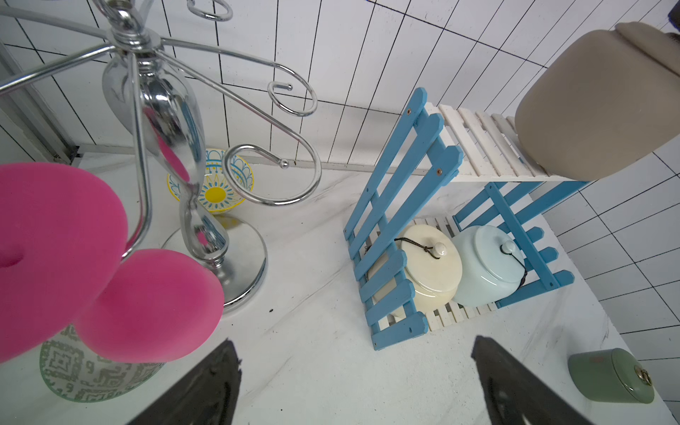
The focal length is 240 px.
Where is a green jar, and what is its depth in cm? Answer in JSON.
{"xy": [607, 375], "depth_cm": 42.7}
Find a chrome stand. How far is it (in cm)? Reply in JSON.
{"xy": [162, 110], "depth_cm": 15.2}
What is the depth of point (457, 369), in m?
0.410
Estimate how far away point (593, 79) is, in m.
0.200
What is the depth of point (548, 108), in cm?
23.3
